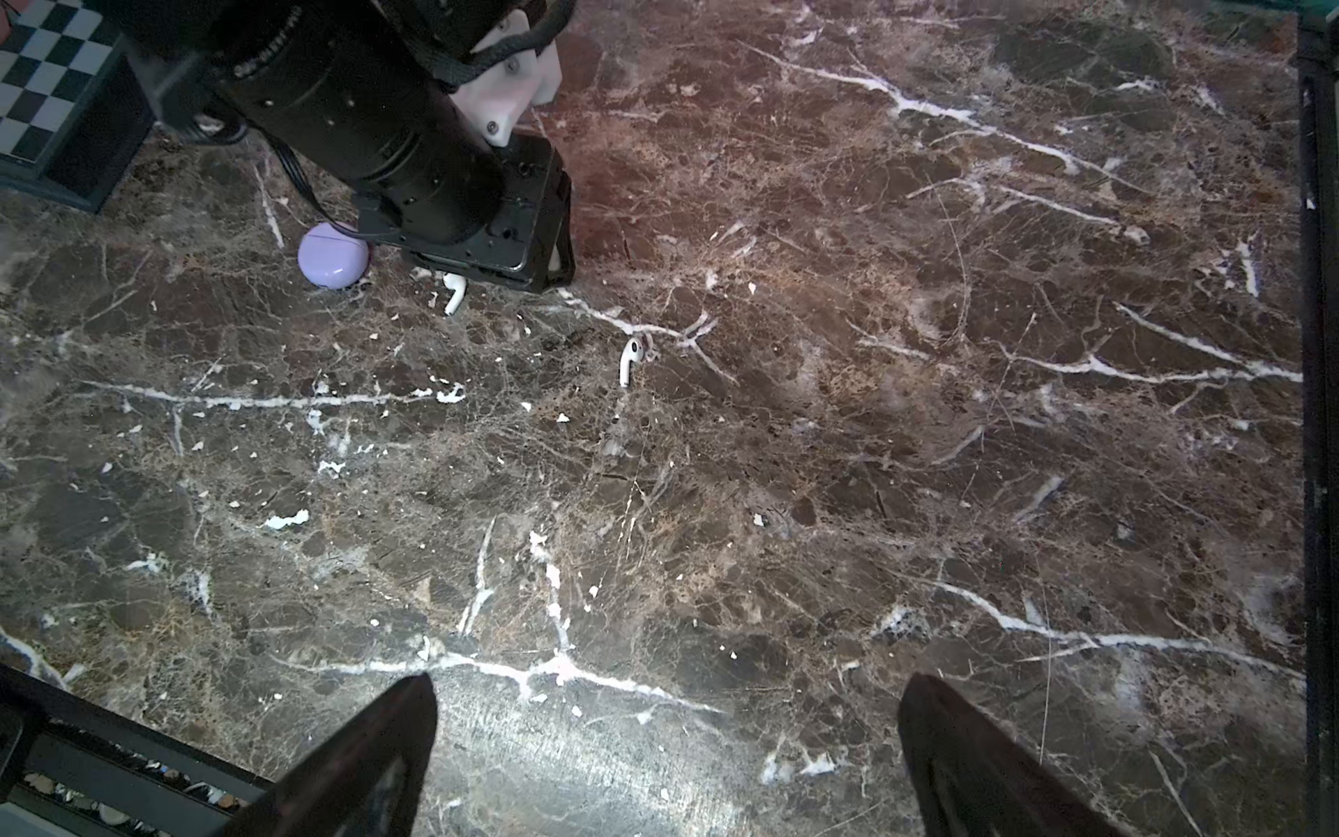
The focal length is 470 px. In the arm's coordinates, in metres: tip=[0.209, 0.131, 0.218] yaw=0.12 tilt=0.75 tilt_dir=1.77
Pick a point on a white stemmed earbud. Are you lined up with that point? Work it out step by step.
White stemmed earbud: pixel (634, 350)
Spot straight below the gripper: (684, 618)
Offset right in the picture ≈ -0.032 m
Offset up in the picture ≈ 0.168 m
Picture right, in the arm's axes = (cos(yaw), sin(yaw)) = (cos(0.12), sin(0.12)) = (0.993, 0.120)
Picture up, in the arm's axes = (-sin(yaw), cos(yaw)) = (-0.120, 0.993)
Move = offset right × picture right + offset up × picture up = -0.032 × (0.993, 0.120) + 0.168 × (-0.120, 0.993) = (-0.052, 0.163) m
Goal = tip + move = (0.209, 0.131) + (-0.052, 0.163) = (0.157, 0.294) m
Distance to move = √((-0.052)² + 0.163²) = 0.171 m
Lined up (within 0.02 m)? 0.171 ≥ 0.02, so no
